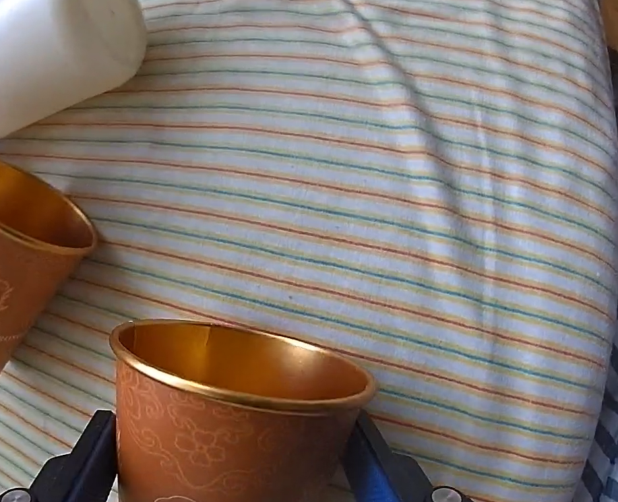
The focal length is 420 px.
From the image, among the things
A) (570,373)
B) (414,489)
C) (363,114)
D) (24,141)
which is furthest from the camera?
(24,141)

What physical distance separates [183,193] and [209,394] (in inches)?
4.14

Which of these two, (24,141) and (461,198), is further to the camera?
(24,141)

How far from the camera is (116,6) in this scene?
145 millimetres

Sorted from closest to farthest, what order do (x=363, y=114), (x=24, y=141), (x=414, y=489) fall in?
(x=414, y=489)
(x=363, y=114)
(x=24, y=141)

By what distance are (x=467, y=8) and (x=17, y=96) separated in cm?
20.1

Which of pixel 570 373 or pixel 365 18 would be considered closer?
pixel 570 373

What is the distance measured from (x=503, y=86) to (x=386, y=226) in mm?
80

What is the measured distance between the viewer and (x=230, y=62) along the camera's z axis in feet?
0.547

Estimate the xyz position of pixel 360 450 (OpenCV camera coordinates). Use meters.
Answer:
(0.015, 0.050, 0.097)

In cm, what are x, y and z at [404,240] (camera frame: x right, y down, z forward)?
(3.3, -0.4, 14.1)

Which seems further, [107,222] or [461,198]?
[107,222]

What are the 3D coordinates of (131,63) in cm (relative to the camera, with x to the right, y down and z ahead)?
(-7.3, -8.6, 15.9)

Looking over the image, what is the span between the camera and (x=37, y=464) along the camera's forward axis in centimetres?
14.5

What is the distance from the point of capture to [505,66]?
5.82 inches

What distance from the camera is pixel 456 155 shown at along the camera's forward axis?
14.4 centimetres

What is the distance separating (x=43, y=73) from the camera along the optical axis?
13.1 centimetres

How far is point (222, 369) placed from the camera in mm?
127

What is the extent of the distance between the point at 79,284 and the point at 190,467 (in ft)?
0.390

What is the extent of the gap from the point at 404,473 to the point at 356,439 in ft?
0.061

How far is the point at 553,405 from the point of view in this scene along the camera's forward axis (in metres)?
0.120

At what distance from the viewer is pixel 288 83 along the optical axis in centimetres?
16.0

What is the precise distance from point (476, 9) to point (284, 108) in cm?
10.4
